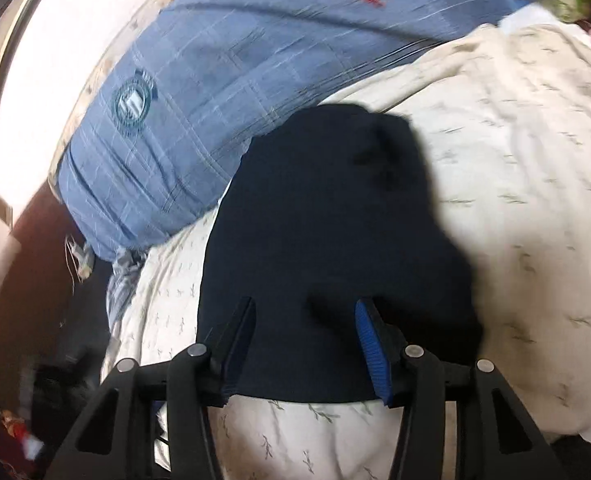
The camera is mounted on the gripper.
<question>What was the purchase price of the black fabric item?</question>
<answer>The photo cannot tell.</answer>
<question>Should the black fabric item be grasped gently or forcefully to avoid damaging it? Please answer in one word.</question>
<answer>Gently</answer>
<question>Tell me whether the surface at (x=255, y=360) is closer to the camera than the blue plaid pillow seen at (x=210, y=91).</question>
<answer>Yep</answer>
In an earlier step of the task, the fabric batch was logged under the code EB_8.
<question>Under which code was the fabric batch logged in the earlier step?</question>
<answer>The fabric batch was logged under the code EB_8.</answer>
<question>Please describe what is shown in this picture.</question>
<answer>A black fabric item lies on a cream patterned cloth beside a blue plaid item, with two dark gripper mechanisms visible in the foreground.</answer>
